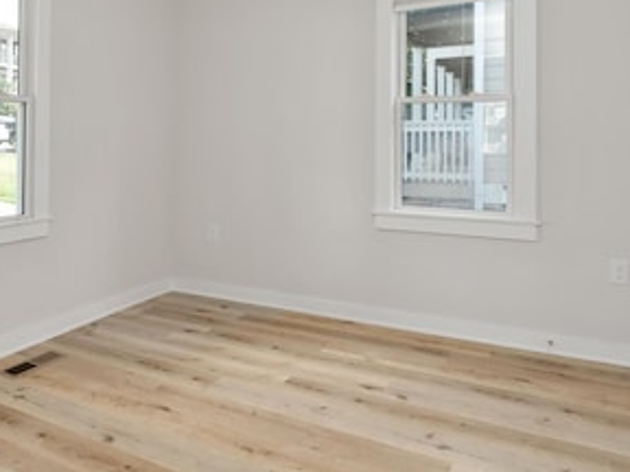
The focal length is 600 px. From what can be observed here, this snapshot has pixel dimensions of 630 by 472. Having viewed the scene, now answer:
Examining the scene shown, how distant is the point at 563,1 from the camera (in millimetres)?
3451

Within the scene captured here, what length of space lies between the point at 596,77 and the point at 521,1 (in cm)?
58

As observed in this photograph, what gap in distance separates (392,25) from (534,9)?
80 cm

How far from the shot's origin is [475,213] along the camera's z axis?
3.84m

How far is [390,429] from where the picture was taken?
2686mm

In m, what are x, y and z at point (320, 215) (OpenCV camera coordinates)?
(0.01, -0.16, 4.19)

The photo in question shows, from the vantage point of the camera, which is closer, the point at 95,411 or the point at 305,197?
the point at 95,411

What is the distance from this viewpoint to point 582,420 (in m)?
2.90

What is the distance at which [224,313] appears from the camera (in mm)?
4161

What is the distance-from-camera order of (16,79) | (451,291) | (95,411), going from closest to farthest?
(95,411), (16,79), (451,291)

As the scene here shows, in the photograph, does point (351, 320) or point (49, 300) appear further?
point (351, 320)

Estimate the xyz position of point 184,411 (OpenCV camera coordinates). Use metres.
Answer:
(-0.59, 0.75, 2.70)

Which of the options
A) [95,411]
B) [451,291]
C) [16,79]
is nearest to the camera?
[95,411]

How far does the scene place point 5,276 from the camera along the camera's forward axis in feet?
10.4

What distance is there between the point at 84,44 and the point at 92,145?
0.66 meters

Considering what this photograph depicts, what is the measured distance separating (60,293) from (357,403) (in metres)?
1.90

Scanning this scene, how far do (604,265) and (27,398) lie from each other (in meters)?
3.02

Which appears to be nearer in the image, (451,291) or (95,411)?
(95,411)

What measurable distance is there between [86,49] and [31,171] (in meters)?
0.89

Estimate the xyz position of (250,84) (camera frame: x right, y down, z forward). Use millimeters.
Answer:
(-481, -1110, 4262)

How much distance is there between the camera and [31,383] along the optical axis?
9.36 ft

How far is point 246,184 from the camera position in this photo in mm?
4378

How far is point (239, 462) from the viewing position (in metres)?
2.34
